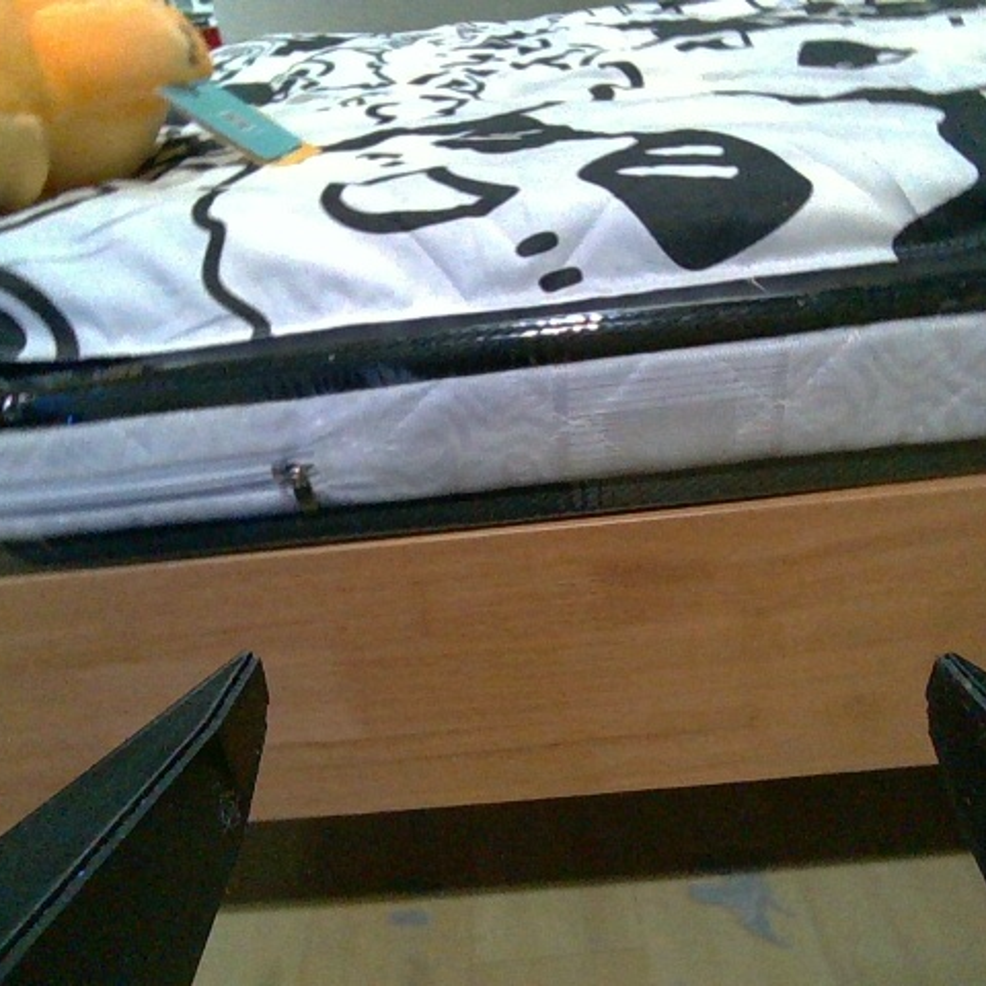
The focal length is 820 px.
Distance from the fingertips to the orange-yellow plush animal located at (7, 103): 385 mm.
